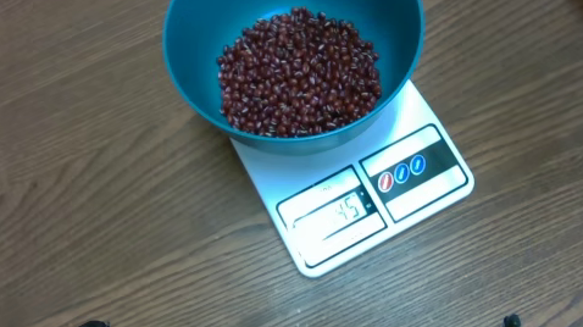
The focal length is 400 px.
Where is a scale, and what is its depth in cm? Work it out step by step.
Location: (345, 195)
Opposite edges: (269, 213), (439, 122)
Size in pixels = √((439 − 269)² + (213 − 122)²) = 193 px
Physical size ≈ 15.2 cm
Distance from the camera = focal length × physical size / size in pixels = 400 × 15.2 / 193 = 31.5 cm
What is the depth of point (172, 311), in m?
0.31
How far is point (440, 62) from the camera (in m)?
0.35
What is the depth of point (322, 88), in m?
0.29
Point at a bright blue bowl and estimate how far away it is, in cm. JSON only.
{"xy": [215, 9], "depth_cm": 29.4}
